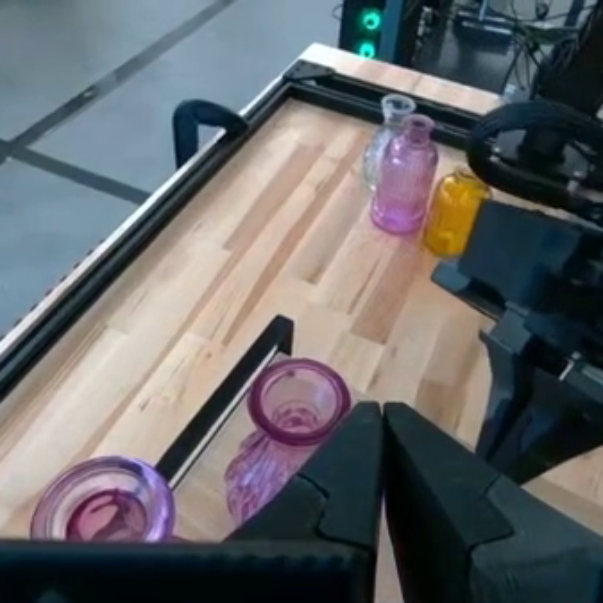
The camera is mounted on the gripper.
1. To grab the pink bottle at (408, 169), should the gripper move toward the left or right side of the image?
right
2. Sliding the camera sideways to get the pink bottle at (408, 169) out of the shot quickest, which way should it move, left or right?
left
